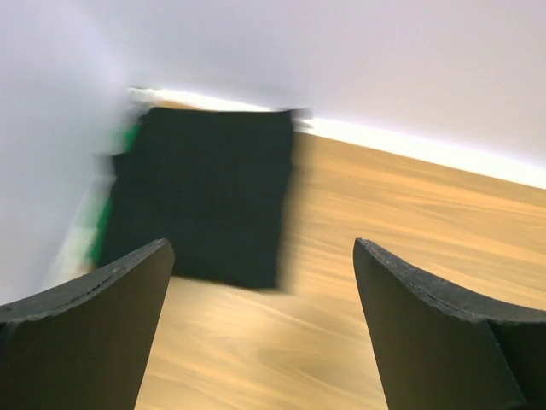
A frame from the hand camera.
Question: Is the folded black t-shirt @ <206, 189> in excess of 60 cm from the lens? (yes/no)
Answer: No

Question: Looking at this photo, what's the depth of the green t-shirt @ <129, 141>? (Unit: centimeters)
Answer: 49.8 cm

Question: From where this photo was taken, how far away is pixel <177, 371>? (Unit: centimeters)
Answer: 39.8 cm

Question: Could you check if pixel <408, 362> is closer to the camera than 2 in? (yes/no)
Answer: No

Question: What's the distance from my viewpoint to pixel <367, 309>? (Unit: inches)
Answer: 5.3 in

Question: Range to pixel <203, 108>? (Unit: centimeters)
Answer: 51.5 cm

